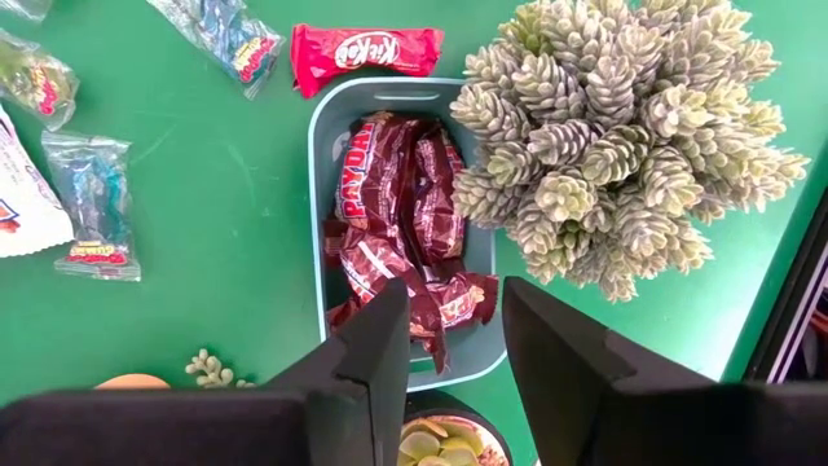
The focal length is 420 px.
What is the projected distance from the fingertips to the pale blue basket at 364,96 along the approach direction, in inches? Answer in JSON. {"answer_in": 4.8}
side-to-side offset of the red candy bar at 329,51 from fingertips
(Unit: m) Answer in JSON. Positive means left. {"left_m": 0.056}
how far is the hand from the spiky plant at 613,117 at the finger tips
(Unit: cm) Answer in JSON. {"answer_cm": 10.7}
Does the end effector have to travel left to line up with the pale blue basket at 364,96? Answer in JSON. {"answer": true}
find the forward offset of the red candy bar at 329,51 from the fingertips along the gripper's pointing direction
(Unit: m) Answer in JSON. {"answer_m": 0.146}
